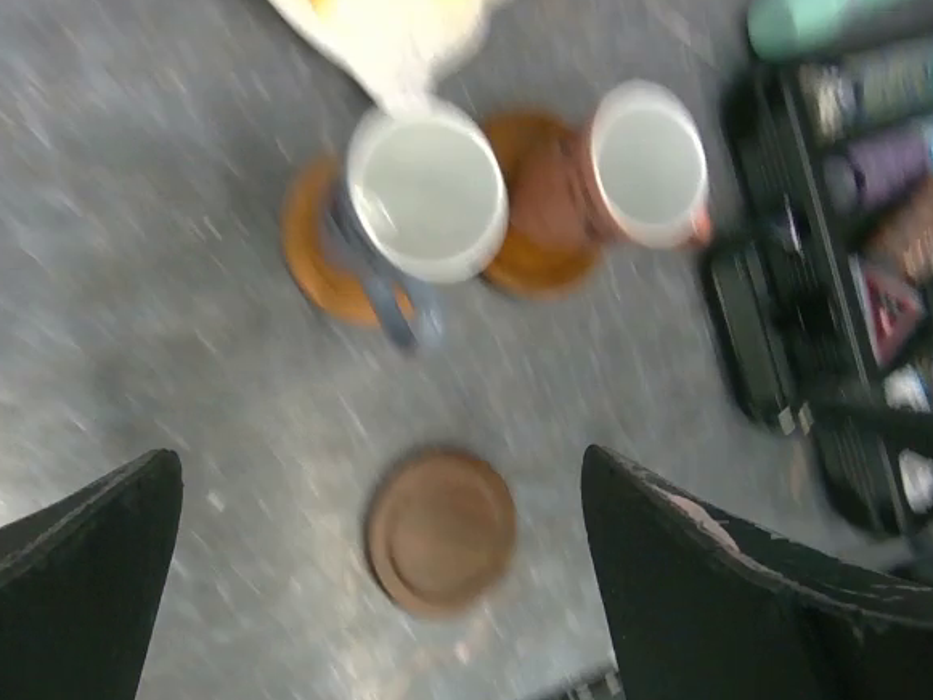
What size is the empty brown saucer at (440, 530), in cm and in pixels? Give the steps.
True size ≈ 9.2 cm
Edges: (440, 447), (440, 617)
Apparent size = 617 − 447 = 170 px
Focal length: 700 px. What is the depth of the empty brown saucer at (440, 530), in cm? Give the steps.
Depth = focal length × true size / apparent size = 700 × 9.2 / 170 = 37.9 cm
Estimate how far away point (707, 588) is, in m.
0.09
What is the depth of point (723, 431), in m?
0.46
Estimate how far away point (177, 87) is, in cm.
33.2
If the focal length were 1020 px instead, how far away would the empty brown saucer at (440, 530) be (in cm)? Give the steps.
Depth = focal length × true size / apparent size = 1020 × 9.2 / 170 = 55.2 cm
